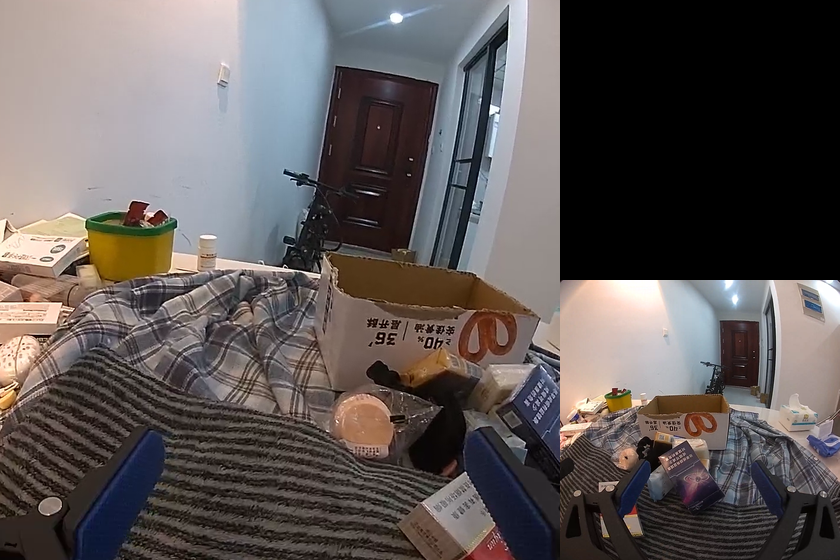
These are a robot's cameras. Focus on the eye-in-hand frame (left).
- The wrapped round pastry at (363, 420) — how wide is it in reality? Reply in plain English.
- Measured across, the wrapped round pastry at (363, 420) comes to 4.1 cm.
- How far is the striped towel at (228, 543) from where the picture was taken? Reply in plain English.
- From where the picture was taken, the striped towel at (228, 543) is about 13.6 cm away.
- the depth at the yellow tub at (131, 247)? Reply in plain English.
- Looking through the camera, the yellow tub at (131, 247) is about 46.0 cm away.
